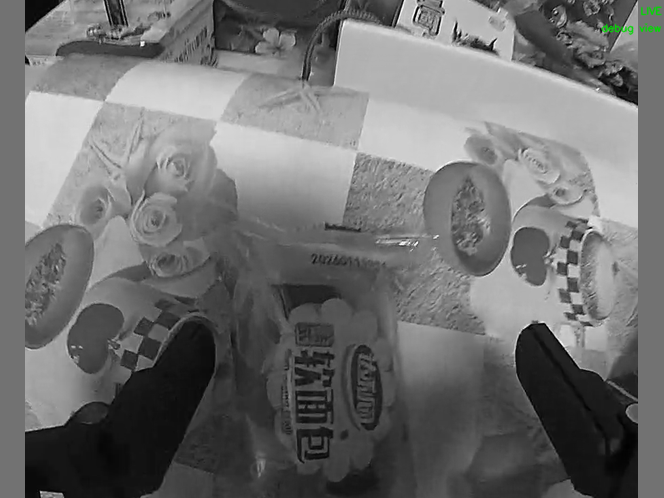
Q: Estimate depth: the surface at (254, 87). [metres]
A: Approx. 0.18 metres
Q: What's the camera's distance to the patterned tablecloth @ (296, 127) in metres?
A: Approx. 0.17 metres
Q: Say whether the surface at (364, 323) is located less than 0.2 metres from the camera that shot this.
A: Yes
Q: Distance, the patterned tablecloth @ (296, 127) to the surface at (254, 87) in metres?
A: Approx. 0.03 metres
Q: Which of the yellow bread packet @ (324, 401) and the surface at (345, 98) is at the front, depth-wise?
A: The yellow bread packet @ (324, 401)
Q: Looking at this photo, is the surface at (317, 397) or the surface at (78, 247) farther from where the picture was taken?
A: The surface at (78, 247)
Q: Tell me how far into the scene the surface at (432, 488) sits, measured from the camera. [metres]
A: Approx. 0.12 metres
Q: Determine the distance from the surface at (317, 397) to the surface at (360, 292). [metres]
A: Approx. 0.03 metres
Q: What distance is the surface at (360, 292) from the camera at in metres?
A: Approx. 0.10 metres
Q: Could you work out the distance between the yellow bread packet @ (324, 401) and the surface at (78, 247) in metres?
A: Approx. 0.12 metres
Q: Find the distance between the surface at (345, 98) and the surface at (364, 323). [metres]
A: Approx. 0.13 metres
